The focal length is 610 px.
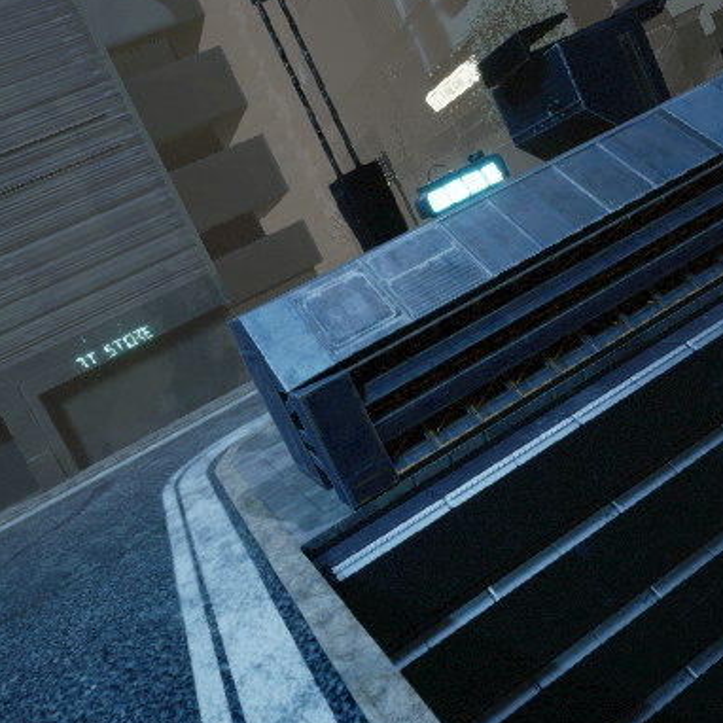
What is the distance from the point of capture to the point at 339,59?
42.3m

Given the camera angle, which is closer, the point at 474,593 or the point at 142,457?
the point at 474,593

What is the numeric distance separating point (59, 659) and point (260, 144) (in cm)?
1660

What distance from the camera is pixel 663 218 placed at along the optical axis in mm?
6849

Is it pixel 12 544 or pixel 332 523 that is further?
pixel 12 544

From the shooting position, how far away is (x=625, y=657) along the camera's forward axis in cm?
612

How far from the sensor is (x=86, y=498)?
11435mm

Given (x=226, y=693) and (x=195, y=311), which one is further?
(x=195, y=311)

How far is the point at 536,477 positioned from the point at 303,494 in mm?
2368

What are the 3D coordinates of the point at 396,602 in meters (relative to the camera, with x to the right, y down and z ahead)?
(0.26, 2.02, 5.27)

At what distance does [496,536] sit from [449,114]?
3386 cm

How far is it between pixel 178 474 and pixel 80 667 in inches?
198

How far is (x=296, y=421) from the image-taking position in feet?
20.3

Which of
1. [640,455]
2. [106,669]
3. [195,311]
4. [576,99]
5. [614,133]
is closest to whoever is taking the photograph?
[106,669]

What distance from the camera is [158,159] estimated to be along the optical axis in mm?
14731

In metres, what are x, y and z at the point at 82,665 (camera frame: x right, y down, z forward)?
(-2.38, 2.56, 5.02)

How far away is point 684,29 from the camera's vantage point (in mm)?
21052

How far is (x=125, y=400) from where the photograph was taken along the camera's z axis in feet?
49.2

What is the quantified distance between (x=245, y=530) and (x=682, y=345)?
15.8 ft

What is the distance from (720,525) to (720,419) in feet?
3.56

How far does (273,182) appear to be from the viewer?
19.0 m

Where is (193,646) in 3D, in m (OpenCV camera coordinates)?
(-1.28, 2.13, 4.55)

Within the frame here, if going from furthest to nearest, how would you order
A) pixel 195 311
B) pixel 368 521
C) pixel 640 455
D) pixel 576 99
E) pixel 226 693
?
pixel 195 311 > pixel 576 99 > pixel 640 455 > pixel 368 521 > pixel 226 693
